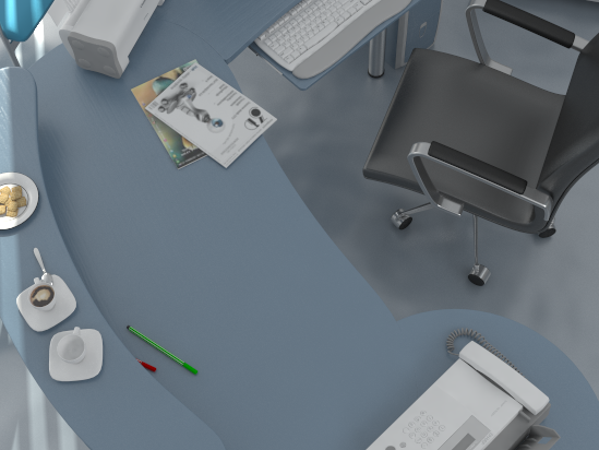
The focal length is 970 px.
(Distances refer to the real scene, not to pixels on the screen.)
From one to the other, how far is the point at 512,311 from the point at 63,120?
151 centimetres

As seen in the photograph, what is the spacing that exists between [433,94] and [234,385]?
1.21 m

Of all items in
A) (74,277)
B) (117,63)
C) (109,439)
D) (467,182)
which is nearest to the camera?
(109,439)

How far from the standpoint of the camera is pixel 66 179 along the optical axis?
2500mm

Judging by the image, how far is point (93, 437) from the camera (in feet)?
6.63

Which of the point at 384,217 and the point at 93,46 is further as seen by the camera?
the point at 384,217

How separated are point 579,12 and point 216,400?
7.43 ft

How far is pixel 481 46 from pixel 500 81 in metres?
0.12

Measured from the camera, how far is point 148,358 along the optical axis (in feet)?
7.40

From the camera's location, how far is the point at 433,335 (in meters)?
2.26

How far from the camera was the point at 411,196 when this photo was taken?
332 cm

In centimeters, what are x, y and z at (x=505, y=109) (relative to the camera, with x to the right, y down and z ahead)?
(62, -35, 297)

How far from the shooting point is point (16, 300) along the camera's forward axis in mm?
2165

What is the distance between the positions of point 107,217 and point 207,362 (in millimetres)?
476

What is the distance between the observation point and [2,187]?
7.63 ft

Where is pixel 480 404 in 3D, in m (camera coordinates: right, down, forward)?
(0.39, 0.38, 2.10)

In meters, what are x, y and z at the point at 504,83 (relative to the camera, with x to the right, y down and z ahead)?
(0.63, -0.43, 3.01)

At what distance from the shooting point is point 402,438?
2.08 meters

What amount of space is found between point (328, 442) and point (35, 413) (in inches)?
48.4

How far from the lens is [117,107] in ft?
8.55

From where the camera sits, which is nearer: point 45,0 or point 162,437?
point 162,437

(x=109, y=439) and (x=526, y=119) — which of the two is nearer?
(x=109, y=439)

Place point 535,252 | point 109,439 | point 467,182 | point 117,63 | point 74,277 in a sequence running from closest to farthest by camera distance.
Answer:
point 109,439 < point 74,277 < point 117,63 < point 467,182 < point 535,252
